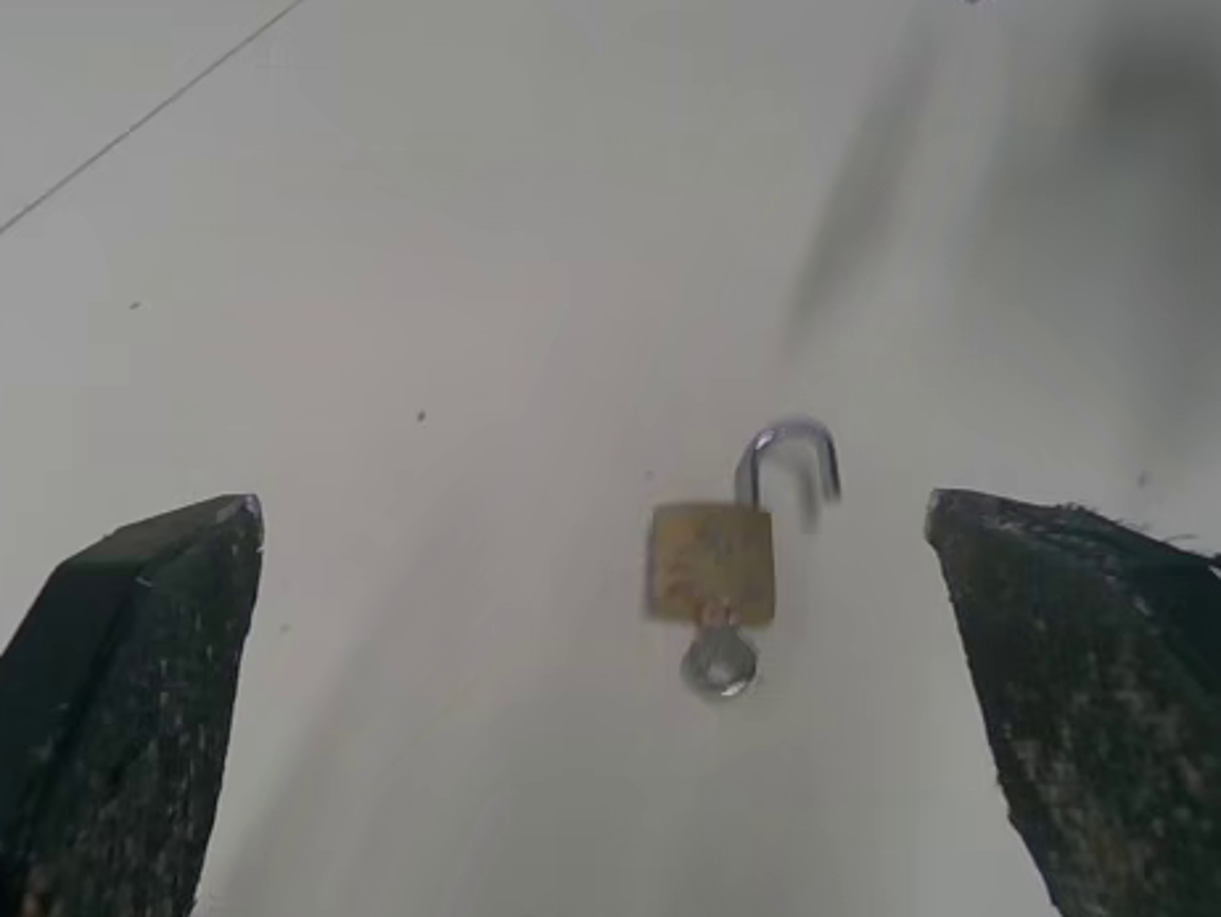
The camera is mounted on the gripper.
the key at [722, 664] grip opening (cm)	1.3
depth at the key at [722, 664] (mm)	192
